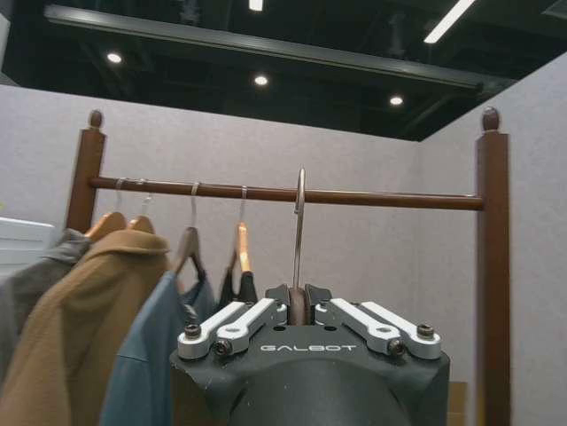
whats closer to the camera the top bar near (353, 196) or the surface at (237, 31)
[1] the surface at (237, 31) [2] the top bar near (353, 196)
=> [2]
